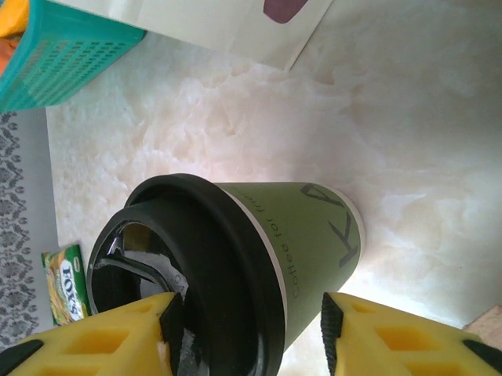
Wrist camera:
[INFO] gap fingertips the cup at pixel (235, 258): 0.7 inches.
